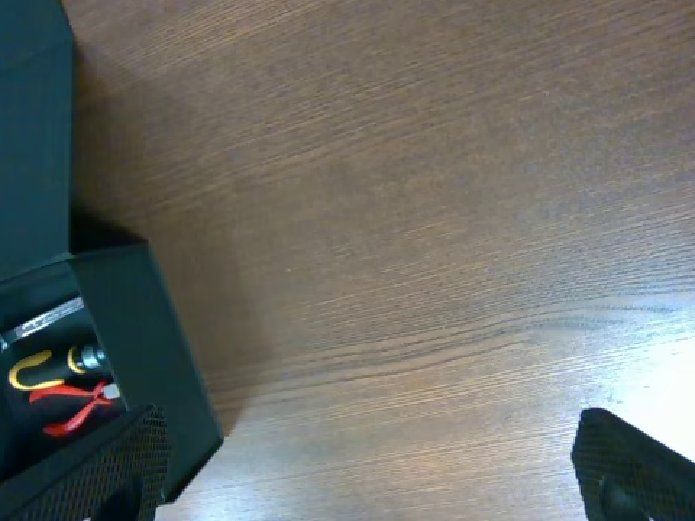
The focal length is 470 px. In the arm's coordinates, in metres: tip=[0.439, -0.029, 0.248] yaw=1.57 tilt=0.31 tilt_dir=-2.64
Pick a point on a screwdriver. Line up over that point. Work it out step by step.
Screwdriver: at (42, 369)
Going straight down, the gripper lands at: (426, 251)
Error right in the picture ≈ -0.312 m
Error up in the picture ≈ -0.102 m
Picture right, in the arm's axes = (cos(yaw), sin(yaw)) = (cos(1.57), sin(1.57)) = (0.001, 1.000)
Picture up, in the arm's axes = (-sin(yaw), cos(yaw)) = (-1.000, 0.001)
Move = error right × picture right + error up × picture up = -0.312 × (0.001, 1.000) + (-0.102) × (-1.000, 0.001) = (0.102, -0.312) m
Target = tip + move = (0.439, -0.029) + (0.102, -0.312) = (0.541, -0.341) m
Distance to move = √(0.102² + (-0.312)²) = 0.328 m
Lined up before moving (within 0.02 m)? 0.328 ≥ 0.02, so no
